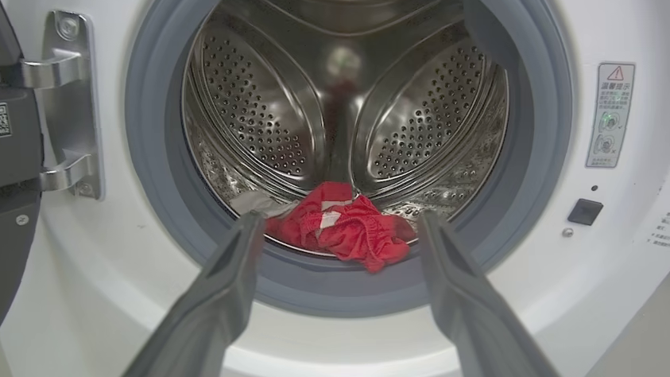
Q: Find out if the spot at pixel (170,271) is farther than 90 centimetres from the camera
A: no
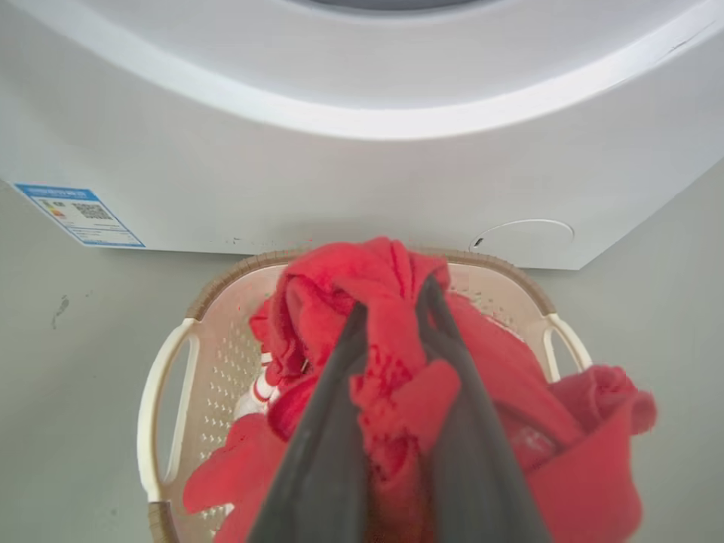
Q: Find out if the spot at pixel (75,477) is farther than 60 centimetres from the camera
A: no
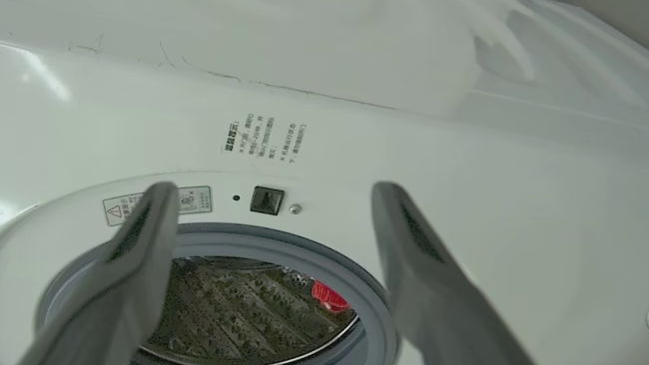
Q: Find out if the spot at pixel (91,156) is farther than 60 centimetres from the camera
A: no
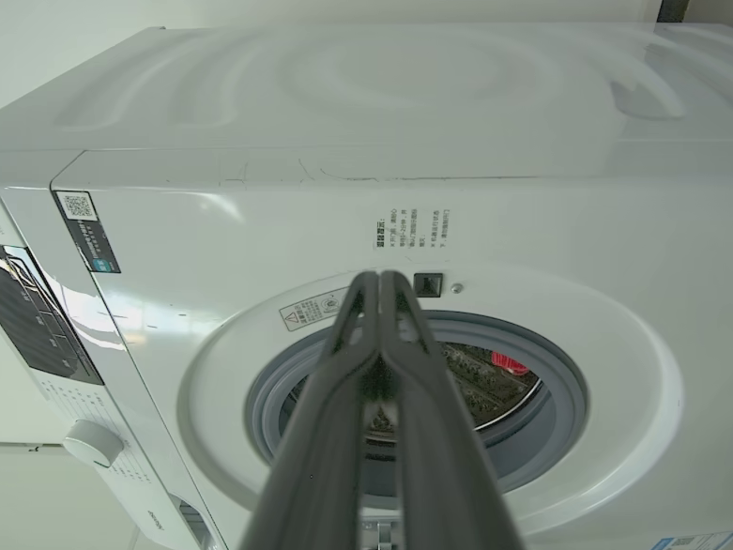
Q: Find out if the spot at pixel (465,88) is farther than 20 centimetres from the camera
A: yes
